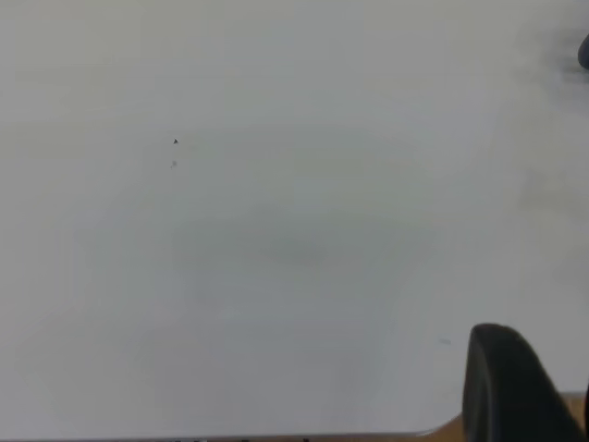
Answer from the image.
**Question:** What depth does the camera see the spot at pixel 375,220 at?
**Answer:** 51.9 centimeters

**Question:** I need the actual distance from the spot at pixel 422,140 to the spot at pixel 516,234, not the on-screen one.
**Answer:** 10.7 centimeters

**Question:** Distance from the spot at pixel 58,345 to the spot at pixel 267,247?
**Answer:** 16.5 centimeters

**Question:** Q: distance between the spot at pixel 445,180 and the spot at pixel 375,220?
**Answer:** 6.8 centimeters

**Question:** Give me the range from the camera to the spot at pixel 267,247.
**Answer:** 51.0 centimeters

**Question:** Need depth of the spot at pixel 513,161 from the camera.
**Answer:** 54.0 centimeters

